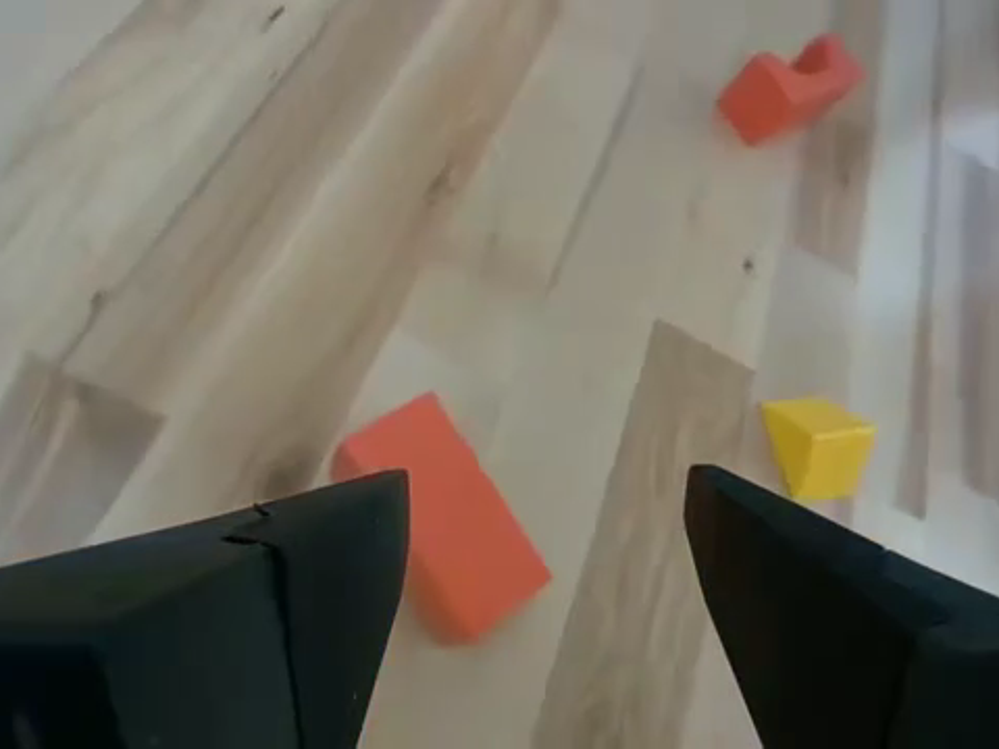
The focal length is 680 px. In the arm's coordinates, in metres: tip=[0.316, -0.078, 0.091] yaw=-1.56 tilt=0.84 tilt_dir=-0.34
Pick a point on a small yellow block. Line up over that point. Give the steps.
Small yellow block: at (823, 437)
Where the gripper would land: (432, 563)
Error right in the picture ~ 0.150 m
Error up in the picture ~ 0.054 m
Picture right, in the arm's axes = (cos(yaw), sin(yaw)) = (cos(-1.56), sin(-1.56)) = (0.011, -1.000)
Picture up, in the arm's axes = (-sin(yaw), cos(yaw)) = (1.000, 0.011)
Move = error right * picture right + error up * picture up = 0.150 * (0.011, -1.000) + 0.054 * (1.000, 0.011) = (0.056, -0.149) m
Goal = tip + move = (0.316, -0.078) + (0.056, -0.149) = (0.372, -0.227) m
Length of the move = sqrt(0.056**2 + (-0.149)**2) = 0.159 m
Lined up already (within 0.02 m)? 0.159 >= 0.02, so no
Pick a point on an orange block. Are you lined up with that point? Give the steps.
Orange block: at (475, 562)
Where the gripper would land: (432, 563)
Error right in the picture ~ 0.011 m
Error up in the picture ~ 0.001 m
Picture right, in the arm's axes = (cos(yaw), sin(yaw)) = (cos(-1.56), sin(-1.56)) = (0.011, -1.000)
Picture up, in the arm's axes = (-sin(yaw), cos(yaw)) = (1.000, 0.011)
Move = error right * picture right + error up * picture up = 0.011 * (0.011, -1.000) + 0.001 * (1.000, 0.011) = (0.001, -0.011) m
Goal = tip + move = (0.316, -0.078) + (0.001, -0.011) = (0.317, -0.089) m
Length of the move = sqrt(0.001**2 + (-0.011)**2) = 0.011 m
Lined up (within 0.02 m)? 0.011 < 0.02, so yes
